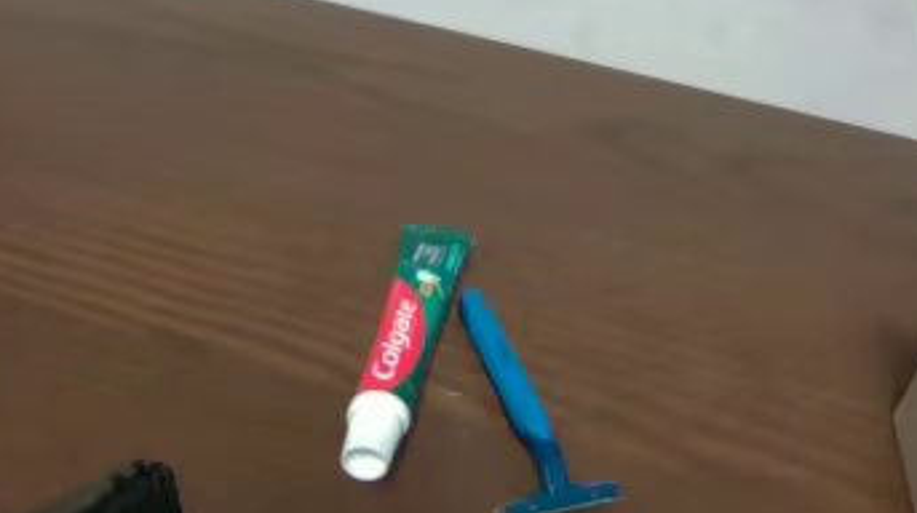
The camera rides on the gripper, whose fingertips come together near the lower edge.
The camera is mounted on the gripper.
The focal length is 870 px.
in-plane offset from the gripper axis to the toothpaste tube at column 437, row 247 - Left 6 cm, then down 12 cm.
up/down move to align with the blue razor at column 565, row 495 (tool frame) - Down 15 cm.
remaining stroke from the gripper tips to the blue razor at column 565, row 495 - 15 cm.
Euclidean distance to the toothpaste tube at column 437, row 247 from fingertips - 30 cm.
